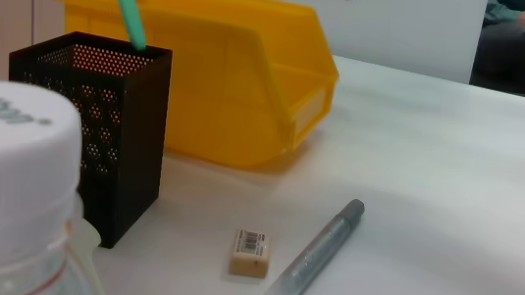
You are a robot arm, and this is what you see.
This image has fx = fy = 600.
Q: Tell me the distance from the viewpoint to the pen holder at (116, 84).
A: Estimated at 33.5 cm.
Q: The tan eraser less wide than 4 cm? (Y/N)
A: Y.
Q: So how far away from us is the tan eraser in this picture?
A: Close to 35.9 cm.
